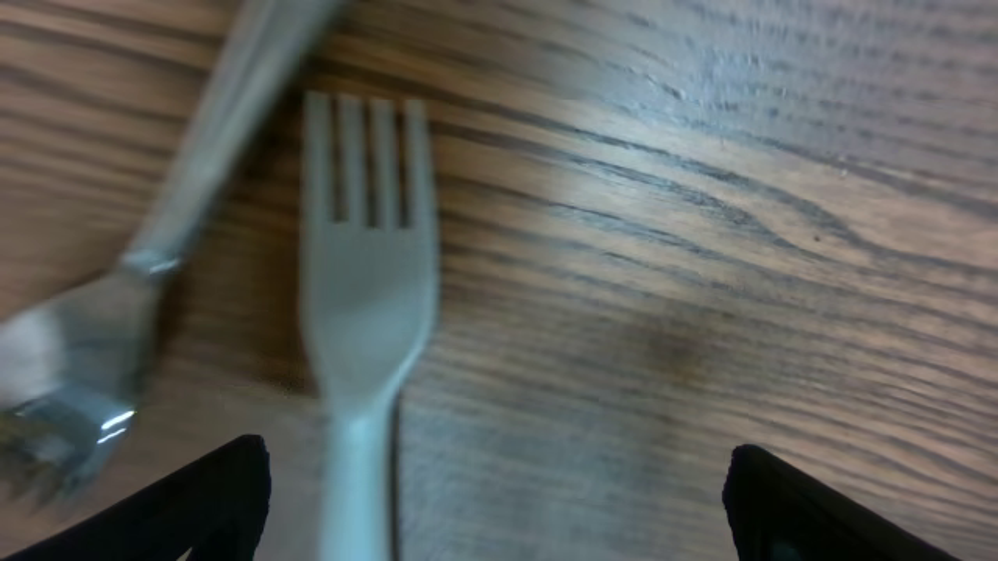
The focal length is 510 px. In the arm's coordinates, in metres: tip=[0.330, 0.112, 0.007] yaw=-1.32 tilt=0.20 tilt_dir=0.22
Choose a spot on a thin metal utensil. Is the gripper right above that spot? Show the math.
Thin metal utensil: at (368, 259)
Where the gripper would land: (495, 417)
Gap right in the image ≈ -0.026 m
Gap up in the image ≈ 0.036 m
Image right, in the arm's axes = (cos(yaw), sin(yaw)) = (cos(-1.32), sin(-1.32)) = (0.248, -0.969)
Image up, in the arm's axes = (-sin(yaw), cos(yaw)) = (0.969, 0.248)
Move = gap right × image right + gap up × image up = -0.026 × (0.248, -0.969) + 0.036 × (0.969, 0.248) = (0.028, 0.034) m
New position = tip + move = (0.330, 0.112) + (0.028, 0.034) = (0.358, 0.146) m
Length of the move = √(0.028² + 0.034²) = 0.044 m
Lined up (within 0.02 m)? 0.044 ≥ 0.02, so no
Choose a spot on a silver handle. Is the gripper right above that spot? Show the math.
Silver handle: at (278, 25)
Where the gripper would land: (495, 417)
Gap right in the image ≈ -0.040 m
Gap up in the image ≈ 0.078 m
Image right, in the arm's axes = (cos(yaw), sin(yaw)) = (cos(-1.32), sin(-1.32)) = (0.248, -0.969)
Image up, in the arm's axes = (-sin(yaw), cos(yaw)) = (0.969, 0.248)
Move = gap right × image right + gap up × image up = -0.040 × (0.248, -0.969) + 0.078 × (0.969, 0.248) = (0.066, 0.058) m
New position = tip + move = (0.330, 0.112) + (0.066, 0.058) = (0.396, 0.170) m
Length of the move = √(0.066² + 0.058²) = 0.088 m
Lined up (within 0.02 m)? 0.088 ≥ 0.02, so no
